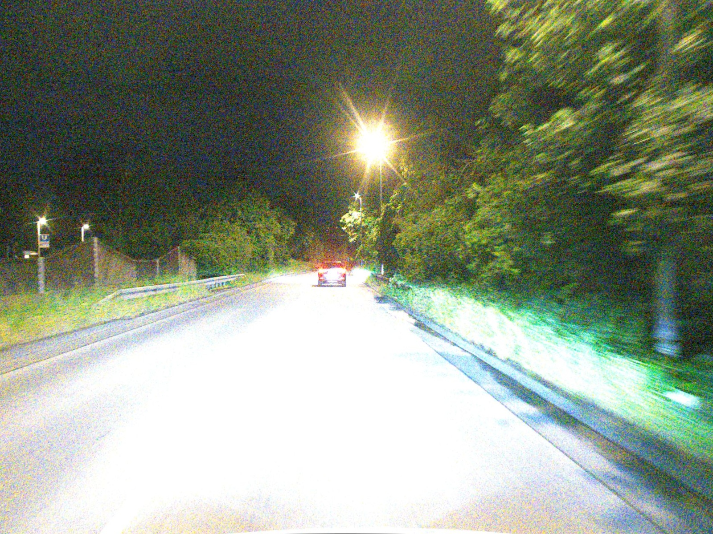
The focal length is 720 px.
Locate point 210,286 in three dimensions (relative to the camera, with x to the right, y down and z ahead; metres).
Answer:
(-6.77, 0.85, 33.16)

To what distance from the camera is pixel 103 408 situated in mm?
7694

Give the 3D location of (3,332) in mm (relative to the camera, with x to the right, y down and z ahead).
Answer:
(-5812, 1034, 11739)

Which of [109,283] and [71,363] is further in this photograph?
[109,283]

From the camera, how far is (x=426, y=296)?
65.2 feet

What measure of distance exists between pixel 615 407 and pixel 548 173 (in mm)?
3414

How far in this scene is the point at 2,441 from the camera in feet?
20.6

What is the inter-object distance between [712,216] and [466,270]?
42.0 feet

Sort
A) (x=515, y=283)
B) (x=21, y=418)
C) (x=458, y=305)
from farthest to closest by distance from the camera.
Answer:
1. (x=458, y=305)
2. (x=515, y=283)
3. (x=21, y=418)

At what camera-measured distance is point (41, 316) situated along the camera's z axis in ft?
45.4

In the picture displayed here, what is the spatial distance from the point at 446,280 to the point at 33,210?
5926 centimetres

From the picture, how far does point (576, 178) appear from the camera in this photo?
24.9 ft

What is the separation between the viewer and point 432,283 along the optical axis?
61.2 ft

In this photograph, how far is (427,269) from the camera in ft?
59.9

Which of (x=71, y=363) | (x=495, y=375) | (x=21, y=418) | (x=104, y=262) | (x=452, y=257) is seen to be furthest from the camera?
(x=104, y=262)

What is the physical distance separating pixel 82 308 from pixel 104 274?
5674 millimetres

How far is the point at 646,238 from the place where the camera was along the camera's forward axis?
5850mm

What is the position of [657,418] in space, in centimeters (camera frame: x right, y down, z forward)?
(246, 118, 592)

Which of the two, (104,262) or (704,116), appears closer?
(704,116)

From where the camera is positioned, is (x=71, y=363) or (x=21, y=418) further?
(x=71, y=363)

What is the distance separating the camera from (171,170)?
49.8m

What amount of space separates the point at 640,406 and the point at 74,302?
1351 cm

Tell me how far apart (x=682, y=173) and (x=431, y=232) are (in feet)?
46.3
